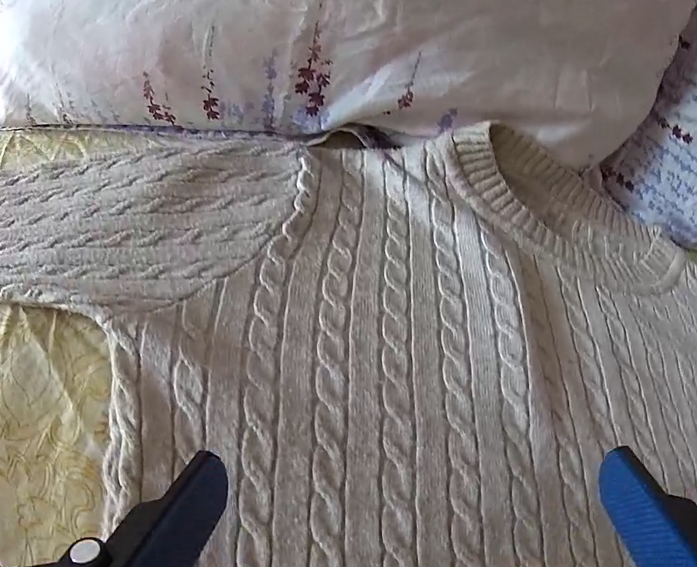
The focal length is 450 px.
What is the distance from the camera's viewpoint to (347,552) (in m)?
0.14

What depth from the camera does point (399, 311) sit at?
0.691 feet

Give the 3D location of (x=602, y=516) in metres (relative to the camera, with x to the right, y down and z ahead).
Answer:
(0.109, 0.101, 0.153)

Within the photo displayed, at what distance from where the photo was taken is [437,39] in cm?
21.7

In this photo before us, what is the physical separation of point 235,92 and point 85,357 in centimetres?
17.0

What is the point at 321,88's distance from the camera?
0.824 ft

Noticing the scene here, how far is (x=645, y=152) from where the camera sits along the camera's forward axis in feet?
0.98

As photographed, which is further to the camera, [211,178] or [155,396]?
[211,178]

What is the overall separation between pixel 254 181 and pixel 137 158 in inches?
3.08

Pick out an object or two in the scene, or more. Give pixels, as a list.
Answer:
- beige cable-knit sweater [418, 437]

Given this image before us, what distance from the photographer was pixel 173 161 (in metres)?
0.25

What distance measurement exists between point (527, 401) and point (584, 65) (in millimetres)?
207

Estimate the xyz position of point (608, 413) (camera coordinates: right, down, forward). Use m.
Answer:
(0.130, 0.064, 0.192)

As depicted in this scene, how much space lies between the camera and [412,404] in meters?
0.18

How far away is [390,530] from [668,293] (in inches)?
10.60

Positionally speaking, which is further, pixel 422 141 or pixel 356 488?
pixel 422 141

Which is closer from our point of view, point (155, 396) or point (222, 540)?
point (222, 540)

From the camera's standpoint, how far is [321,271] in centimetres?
22.0
